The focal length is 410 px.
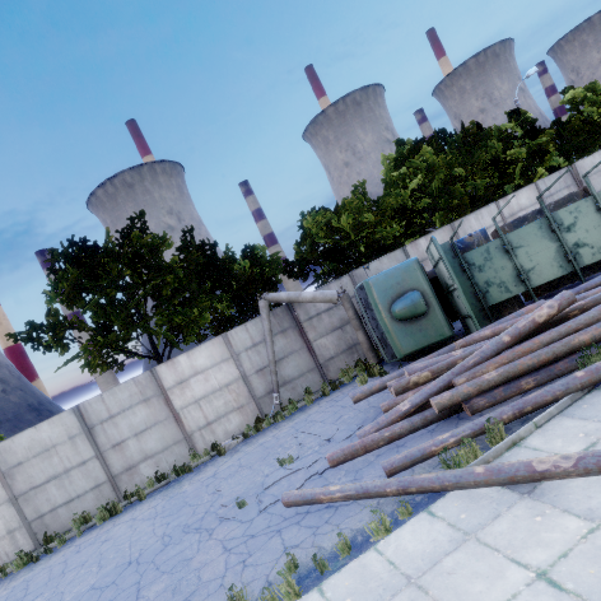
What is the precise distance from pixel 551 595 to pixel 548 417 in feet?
12.2

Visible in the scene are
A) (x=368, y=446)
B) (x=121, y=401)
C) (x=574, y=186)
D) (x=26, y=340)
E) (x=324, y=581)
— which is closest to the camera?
(x=324, y=581)

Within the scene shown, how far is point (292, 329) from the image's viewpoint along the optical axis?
16304 millimetres

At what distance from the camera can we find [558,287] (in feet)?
47.3

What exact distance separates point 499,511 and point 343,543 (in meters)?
2.23

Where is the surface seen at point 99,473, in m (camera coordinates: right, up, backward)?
(-7.00, -6.03, -13.26)

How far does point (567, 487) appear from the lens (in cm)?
552

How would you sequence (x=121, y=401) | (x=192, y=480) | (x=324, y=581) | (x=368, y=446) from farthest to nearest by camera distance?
1. (x=121, y=401)
2. (x=192, y=480)
3. (x=368, y=446)
4. (x=324, y=581)

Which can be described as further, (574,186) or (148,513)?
(574,186)

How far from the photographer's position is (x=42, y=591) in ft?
29.8

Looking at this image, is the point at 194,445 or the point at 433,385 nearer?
the point at 433,385

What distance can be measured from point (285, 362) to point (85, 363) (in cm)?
829

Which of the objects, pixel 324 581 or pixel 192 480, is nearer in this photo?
pixel 324 581

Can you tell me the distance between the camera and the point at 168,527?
9.60 meters

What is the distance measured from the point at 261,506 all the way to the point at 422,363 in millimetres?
5071

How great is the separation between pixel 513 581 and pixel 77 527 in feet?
42.5

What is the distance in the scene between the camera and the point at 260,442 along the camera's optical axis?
13088 millimetres

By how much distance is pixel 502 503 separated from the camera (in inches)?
225

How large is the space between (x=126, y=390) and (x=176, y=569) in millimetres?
7909

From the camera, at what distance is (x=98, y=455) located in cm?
1330

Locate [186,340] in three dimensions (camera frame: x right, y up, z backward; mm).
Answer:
(-5553, -1986, -19200)

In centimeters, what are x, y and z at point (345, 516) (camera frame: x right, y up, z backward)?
(77, -380, -694)

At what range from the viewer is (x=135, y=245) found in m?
16.7
